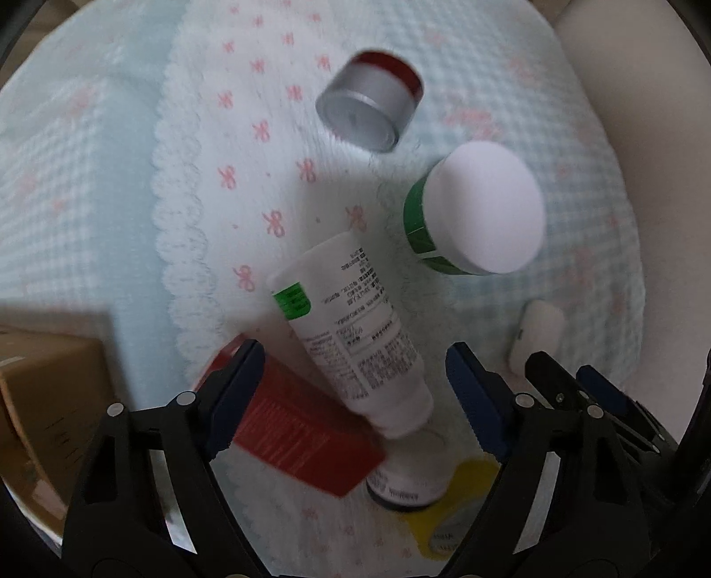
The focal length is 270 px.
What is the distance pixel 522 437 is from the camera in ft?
0.187

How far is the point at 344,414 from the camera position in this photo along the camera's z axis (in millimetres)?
155

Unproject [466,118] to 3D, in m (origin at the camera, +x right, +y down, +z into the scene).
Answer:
(0.088, -0.134, 0.172)

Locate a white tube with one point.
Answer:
(351, 329)

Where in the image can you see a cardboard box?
(49,401)

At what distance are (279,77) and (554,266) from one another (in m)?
0.267

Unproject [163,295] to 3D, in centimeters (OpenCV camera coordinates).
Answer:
(-12.2, 0.6, 14.2)

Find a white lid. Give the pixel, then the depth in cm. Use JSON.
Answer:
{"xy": [476, 213], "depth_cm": 11.4}

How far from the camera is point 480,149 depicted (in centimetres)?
11.4

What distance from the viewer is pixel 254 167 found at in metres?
0.152

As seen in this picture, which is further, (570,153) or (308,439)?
(570,153)

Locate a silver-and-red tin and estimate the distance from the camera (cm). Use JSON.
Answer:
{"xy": [373, 102], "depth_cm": 11.8}

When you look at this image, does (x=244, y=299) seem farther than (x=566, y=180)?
No

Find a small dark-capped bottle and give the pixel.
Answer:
(407, 485)

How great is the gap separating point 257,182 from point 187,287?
7.9cm

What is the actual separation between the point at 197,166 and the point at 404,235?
0.474 ft

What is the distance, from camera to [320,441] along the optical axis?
0.124 metres

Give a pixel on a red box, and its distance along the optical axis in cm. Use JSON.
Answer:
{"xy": [302, 441], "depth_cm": 12.2}

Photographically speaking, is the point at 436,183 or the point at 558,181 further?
the point at 558,181

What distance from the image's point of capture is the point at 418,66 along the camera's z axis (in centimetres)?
16.5

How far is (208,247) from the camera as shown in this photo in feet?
0.485

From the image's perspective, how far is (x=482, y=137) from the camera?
174mm

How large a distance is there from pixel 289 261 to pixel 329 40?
0.188 metres
